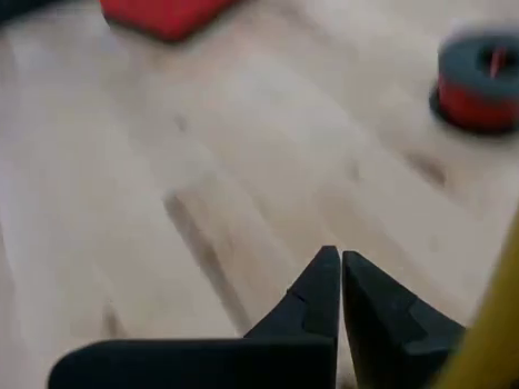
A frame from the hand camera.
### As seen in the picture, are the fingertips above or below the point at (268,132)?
below

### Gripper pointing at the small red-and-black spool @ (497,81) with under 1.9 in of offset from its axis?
no

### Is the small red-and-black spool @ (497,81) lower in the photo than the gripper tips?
no

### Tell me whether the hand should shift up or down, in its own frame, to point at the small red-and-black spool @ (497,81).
up

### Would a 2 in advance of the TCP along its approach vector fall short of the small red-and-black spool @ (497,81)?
yes

